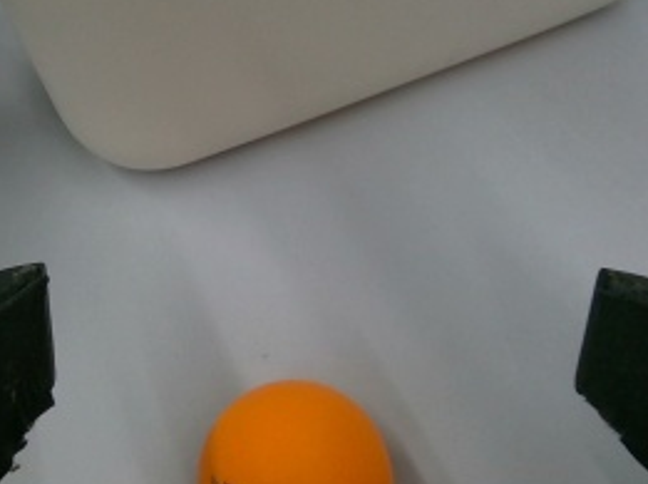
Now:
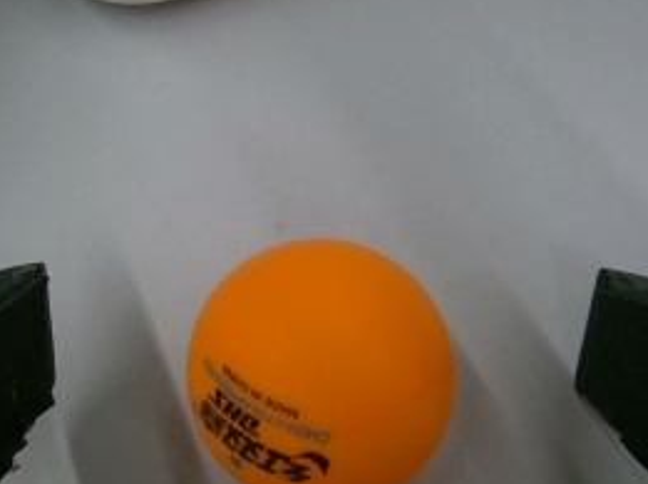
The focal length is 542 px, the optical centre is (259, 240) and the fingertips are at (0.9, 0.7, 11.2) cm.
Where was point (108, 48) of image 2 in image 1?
[128, 205]
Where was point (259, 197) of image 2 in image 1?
[252, 329]
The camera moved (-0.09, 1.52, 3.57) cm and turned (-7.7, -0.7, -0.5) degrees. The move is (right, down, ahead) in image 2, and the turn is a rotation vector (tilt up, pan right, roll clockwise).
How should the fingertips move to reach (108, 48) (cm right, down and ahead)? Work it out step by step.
In image 1: (128, 205)
Lens distortion: small
Without the rotation = (128, 205) rotated by (7.7, 0.7, 0.5) degrees = (133, 130)
Shift in y = 130 − 48 = 82 px
Pixels from centre = 130 − 240 = -110 px
Depth = (focal length × move down − pixels from centre × move ahead) ÷ shift = (542 × 1.52 − (-110) × 3.57) ÷ 82 = (823.84 − (-392.7)) ÷ 82 = 1216.54 ÷ 82 = 14.8 cm
Right of the camera = (x − centre x) × depth ÷ focal length = (108 − 259) × 14.8 ÷ 542 = -4.1 cm
Down from the camera = (y − centre y) × depth ÷ focal length = (48 − 240) × 14.8 ÷ 542 = -5.2 cm
From the fingertips = (right, down, depth) − fingertips = (-4.1, -5.2, 14.8) − (0.9, 0.7, 11.2) = (-5.0, -5.9, 3.6) cm
Between the fingers? no
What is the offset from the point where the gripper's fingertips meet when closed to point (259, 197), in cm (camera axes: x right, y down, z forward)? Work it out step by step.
In image 1: (252, 329)
Lens distortion: small
Without the rotation = (252, 329) rotated by (7.7, 0.7, 0.5) degrees = (258, 255)
Shift in y = 255 − 197 = 58 px
Pixels from centre = 255 − 240 = 15 px
Depth = (focal length × move down − pixels from centre × move ahead) ÷ shift = (542 × 1.52 − 15 × 3.57) ÷ 58 = (823.84 − 53.55) ÷ 58 = 770.29 ÷ 58 = 13.3 cm
Right of the camera = (x − centre x) × depth ÷ focal length = (259 − 259) × 13.3 ÷ 542 = 0.0 cm
Down from the camera = (y − centre y) × depth ÷ focal length = (197 − 240) × 13.3 ÷ 542 = -1.1 cm
From the fingertips = (right, down, depth) − fingertips = (0.0, -1.1, 13.3) − (0.9, 0.7, 11.2) = (-0.9, -1.8, 2.1) cm
Between the fingers? no
